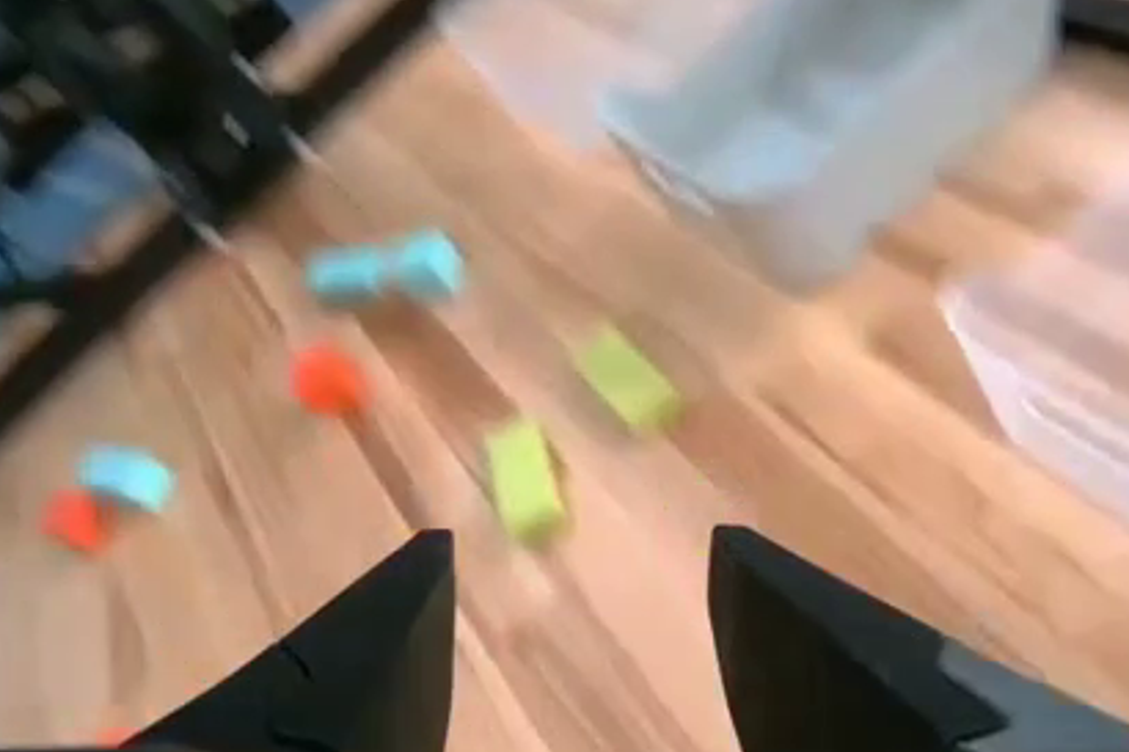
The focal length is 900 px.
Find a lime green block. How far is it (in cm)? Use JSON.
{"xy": [521, 461], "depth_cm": 46.2}
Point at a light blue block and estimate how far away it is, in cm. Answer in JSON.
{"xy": [122, 475], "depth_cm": 61.9}
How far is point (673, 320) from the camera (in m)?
0.483
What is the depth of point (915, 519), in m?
0.367
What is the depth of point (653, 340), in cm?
48.2
